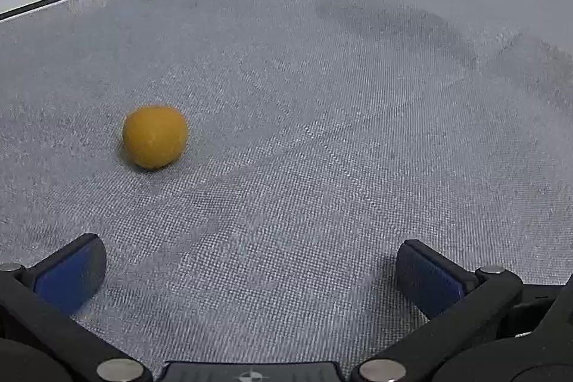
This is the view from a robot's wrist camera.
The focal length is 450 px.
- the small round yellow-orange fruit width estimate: 28 millimeters.
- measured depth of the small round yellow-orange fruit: 176 millimeters.
